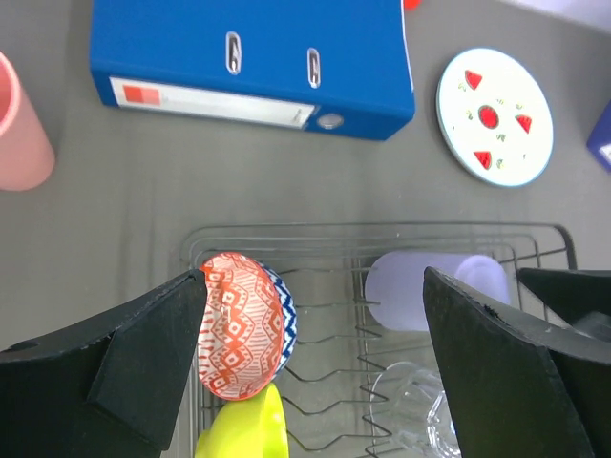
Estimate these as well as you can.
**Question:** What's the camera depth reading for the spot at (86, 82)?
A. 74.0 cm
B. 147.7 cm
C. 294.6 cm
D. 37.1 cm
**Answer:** D

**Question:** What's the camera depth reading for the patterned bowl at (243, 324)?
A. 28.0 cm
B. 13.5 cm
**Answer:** A

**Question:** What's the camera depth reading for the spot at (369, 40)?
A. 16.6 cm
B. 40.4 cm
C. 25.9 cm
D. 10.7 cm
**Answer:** B

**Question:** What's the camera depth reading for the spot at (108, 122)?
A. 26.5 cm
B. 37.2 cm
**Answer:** B

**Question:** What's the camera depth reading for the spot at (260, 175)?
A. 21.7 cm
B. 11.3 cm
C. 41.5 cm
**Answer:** C

